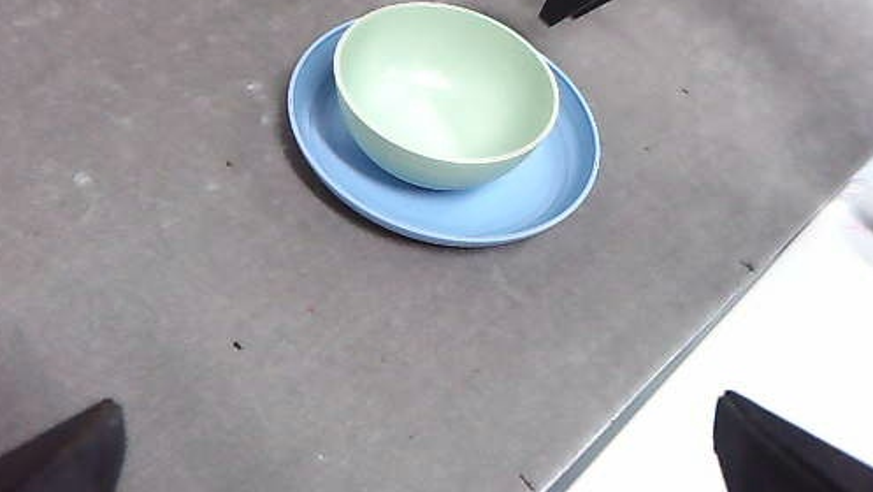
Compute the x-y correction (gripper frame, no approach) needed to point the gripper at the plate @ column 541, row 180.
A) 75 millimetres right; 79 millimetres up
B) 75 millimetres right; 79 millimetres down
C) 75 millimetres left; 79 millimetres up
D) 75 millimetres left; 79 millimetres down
B)
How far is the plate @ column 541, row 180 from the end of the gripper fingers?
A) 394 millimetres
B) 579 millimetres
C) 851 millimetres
A)
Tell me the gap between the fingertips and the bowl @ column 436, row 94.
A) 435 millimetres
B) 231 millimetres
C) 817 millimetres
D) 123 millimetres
A)
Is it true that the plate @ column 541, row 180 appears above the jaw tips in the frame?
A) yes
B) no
A)
